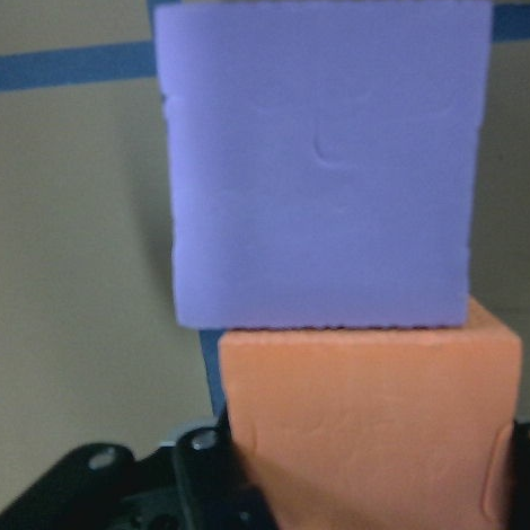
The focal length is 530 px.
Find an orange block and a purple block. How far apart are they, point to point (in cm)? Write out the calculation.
Orange block: pixel (367, 423), depth ≈ 10.4 cm
Purple block: pixel (321, 159), depth ≈ 9.6 cm
Gap in the image plane ≈ 5.1 cm
Depth gap = 10.4 - 9.6 = 0.8 cm
Straight-line distance = √(gap in the image plane² + depth gap²) = √(5.1² + 0.8²) = 5.2 cm
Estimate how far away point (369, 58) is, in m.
0.091
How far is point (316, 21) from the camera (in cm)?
8.9
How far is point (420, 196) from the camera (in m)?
0.097
